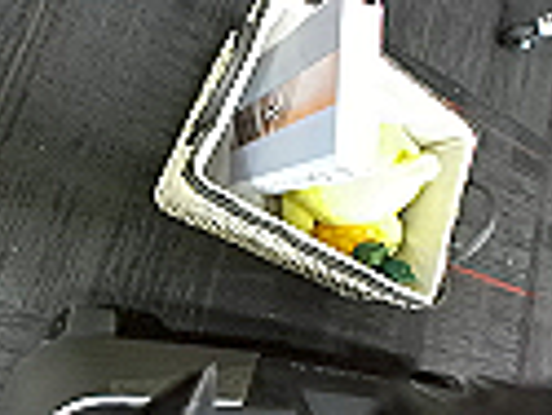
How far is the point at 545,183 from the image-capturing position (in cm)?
97.3

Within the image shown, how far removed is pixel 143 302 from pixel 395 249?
1.227ft

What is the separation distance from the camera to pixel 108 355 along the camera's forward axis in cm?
32.5

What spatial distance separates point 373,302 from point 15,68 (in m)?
0.648

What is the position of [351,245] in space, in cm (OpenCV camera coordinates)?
(10.5, 5.3, 55.7)

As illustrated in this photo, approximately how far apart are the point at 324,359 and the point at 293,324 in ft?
0.284

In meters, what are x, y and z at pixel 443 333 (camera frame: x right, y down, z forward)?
(0.331, 0.249, 0.782)

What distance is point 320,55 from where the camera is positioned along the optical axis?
39.6 centimetres

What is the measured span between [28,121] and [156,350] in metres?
0.336

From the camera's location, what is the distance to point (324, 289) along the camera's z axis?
669mm

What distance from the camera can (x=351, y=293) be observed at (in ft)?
2.070

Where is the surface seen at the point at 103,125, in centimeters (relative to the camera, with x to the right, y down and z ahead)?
(-23.2, -11.0, 52.8)

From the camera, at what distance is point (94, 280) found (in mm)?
508

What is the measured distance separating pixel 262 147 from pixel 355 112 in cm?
13.4

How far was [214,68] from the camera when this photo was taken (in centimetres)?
58.5

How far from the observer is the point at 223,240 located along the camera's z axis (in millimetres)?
594

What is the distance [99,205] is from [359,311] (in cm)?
46.2

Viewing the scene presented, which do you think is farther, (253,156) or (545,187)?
(545,187)

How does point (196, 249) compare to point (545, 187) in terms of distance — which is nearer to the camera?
point (196, 249)

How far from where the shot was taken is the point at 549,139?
997 mm

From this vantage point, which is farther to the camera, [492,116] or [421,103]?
[492,116]
